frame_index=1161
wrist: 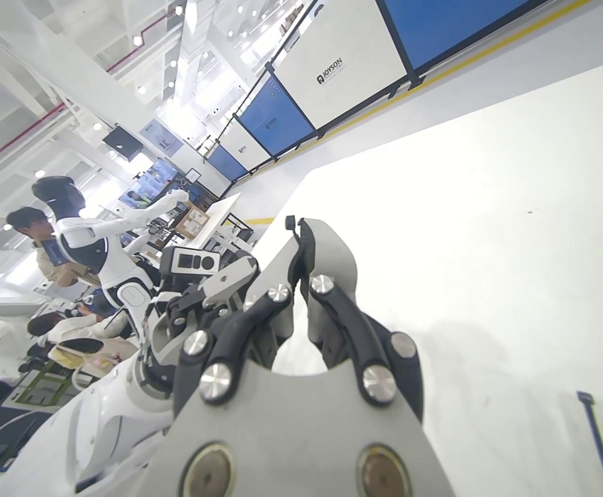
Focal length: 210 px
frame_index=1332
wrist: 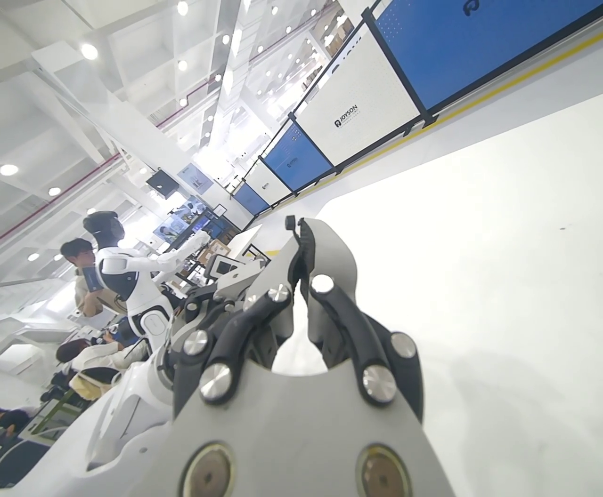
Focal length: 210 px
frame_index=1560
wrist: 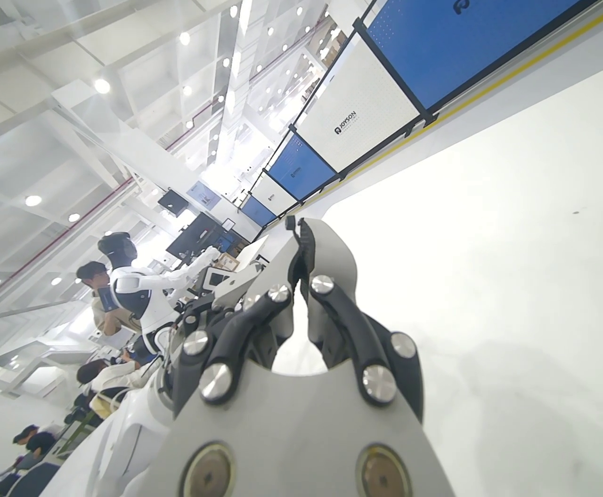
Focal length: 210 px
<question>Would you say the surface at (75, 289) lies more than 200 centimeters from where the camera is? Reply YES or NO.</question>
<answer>YES</answer>
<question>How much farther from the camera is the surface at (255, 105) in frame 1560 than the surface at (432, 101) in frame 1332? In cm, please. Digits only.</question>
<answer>298</answer>
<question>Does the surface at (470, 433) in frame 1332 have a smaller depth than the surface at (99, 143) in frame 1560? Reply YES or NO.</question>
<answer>YES</answer>
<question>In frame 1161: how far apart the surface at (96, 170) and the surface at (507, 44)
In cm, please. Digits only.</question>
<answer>561</answer>
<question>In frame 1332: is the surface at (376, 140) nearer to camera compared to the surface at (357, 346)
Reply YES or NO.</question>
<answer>NO</answer>
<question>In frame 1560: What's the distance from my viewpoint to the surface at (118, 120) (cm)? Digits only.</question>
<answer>294</answer>
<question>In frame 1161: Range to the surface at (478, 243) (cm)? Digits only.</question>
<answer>23</answer>
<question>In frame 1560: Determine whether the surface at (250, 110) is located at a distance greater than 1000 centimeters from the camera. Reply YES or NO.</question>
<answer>NO</answer>
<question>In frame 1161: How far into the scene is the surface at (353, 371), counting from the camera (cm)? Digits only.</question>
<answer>6</answer>
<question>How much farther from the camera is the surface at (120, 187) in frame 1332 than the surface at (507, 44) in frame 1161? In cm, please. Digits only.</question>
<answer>237</answer>
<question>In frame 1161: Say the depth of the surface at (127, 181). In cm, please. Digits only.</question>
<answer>370</answer>
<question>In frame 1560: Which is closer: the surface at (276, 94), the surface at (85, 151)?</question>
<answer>surface at (85, 151)</answer>
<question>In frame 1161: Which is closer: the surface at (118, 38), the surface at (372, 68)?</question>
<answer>surface at (372, 68)</answer>
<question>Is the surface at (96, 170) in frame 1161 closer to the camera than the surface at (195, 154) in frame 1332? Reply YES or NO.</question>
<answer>YES</answer>
